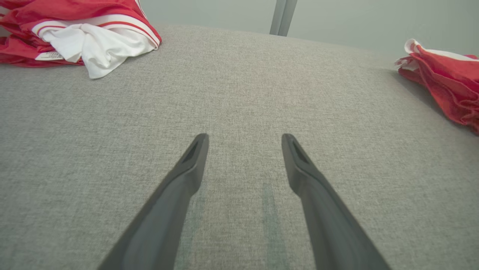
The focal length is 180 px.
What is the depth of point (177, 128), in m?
0.156
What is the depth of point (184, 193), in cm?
7.5
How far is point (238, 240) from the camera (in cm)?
11.2
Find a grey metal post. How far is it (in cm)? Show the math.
Pixel: (283, 17)
Edge pixels: (273, 14), (291, 19)
Span in pixels = √((291 − 273)² + (19 − 14)²) = 19 px
Physical span ≈ 6.7 cm
Depth = focal length × physical span ÷ span in pixels = 180 × 6.7 ÷ 19 = 63.5 cm
